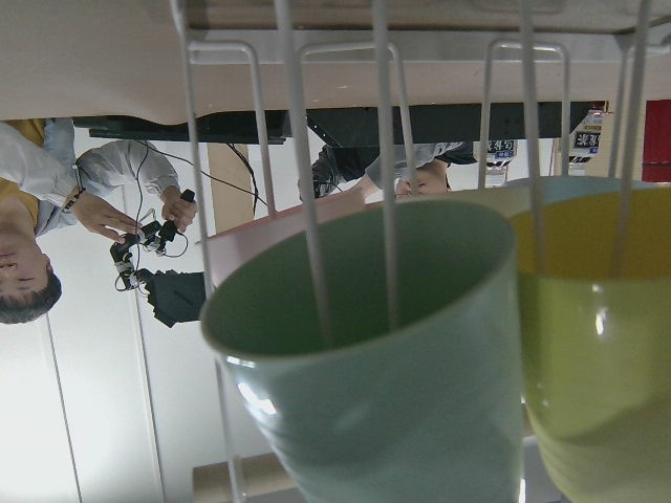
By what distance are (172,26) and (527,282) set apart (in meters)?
0.173

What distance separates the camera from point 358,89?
17.19 inches

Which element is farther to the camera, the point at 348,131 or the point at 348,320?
the point at 348,131

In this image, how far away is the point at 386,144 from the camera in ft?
0.431

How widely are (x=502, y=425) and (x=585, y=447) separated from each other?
4.3 centimetres

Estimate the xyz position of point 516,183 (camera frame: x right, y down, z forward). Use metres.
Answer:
(0.082, -0.032, 0.222)

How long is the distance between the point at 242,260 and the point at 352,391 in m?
0.106

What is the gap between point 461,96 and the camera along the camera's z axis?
0.542 metres

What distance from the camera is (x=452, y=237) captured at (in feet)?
0.445

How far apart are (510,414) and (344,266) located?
66 mm

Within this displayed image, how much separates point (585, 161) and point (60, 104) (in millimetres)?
745

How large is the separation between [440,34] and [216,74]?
15.8cm

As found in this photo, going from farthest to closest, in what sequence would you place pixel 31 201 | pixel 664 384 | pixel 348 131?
pixel 31 201 > pixel 348 131 > pixel 664 384

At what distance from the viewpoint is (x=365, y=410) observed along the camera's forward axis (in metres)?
0.087

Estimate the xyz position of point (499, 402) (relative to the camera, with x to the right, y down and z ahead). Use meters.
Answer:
(0.033, 0.030, 0.099)

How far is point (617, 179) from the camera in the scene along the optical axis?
0.672 feet

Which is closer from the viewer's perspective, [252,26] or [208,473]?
[208,473]

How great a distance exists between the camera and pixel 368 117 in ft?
1.970

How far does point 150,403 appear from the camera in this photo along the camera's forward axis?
250.5 cm

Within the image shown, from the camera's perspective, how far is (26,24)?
0.187 metres

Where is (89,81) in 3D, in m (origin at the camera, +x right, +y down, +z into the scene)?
(-0.160, -0.112, 0.316)

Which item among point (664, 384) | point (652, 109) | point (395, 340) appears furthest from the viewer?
point (652, 109)

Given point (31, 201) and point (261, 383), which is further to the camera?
point (31, 201)
